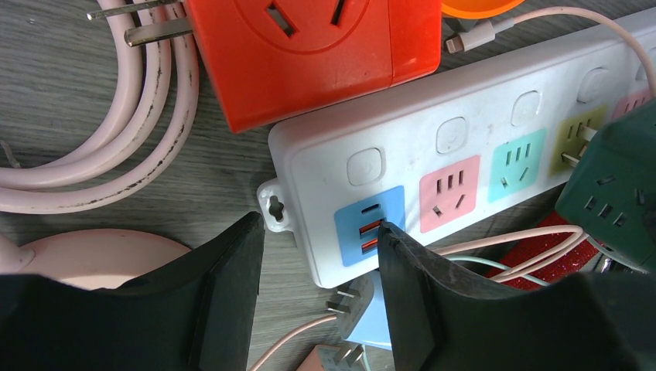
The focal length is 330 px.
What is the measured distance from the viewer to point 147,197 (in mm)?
136

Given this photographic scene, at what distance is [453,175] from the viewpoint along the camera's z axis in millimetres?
154

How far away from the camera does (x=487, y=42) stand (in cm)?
16.4

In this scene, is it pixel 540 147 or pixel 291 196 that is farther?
pixel 540 147

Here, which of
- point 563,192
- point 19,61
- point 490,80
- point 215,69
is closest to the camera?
point 215,69

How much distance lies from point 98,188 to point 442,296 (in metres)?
0.112

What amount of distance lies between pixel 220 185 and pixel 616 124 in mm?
172

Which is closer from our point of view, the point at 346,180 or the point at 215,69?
the point at 215,69

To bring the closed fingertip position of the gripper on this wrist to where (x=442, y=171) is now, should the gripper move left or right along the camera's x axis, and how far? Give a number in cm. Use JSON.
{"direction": "right", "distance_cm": 5.4}

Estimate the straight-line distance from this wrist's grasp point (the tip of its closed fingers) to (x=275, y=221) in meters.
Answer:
0.022

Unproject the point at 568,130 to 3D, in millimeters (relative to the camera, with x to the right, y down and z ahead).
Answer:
(124, -29, 171)

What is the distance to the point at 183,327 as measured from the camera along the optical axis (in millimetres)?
64

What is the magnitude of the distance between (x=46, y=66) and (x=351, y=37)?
9.8 centimetres

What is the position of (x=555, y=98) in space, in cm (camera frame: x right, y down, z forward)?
(10.8, -4.2, 15.6)

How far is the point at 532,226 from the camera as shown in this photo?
0.260 m

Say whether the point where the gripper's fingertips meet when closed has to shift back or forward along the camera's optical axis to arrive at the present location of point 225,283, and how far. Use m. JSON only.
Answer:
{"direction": "back", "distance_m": 0.059}

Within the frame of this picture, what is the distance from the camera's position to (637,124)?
0.138 meters

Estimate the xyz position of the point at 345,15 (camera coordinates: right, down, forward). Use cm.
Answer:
(0.4, -3.8, 7.4)

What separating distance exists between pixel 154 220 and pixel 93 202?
0.033 meters

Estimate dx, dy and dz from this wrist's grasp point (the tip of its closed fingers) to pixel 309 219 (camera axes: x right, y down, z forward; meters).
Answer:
(-0.004, -0.005, -0.016)

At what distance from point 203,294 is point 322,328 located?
0.164 meters

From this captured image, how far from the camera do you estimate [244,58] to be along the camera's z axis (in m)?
0.071

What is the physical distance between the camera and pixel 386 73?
8.5 cm

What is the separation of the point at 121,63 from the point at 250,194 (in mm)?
71

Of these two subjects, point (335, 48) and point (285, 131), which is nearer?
point (335, 48)

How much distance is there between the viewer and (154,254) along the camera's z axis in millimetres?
131

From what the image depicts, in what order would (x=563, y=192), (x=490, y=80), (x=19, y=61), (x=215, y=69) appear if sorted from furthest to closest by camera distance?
(x=563, y=192)
(x=490, y=80)
(x=19, y=61)
(x=215, y=69)
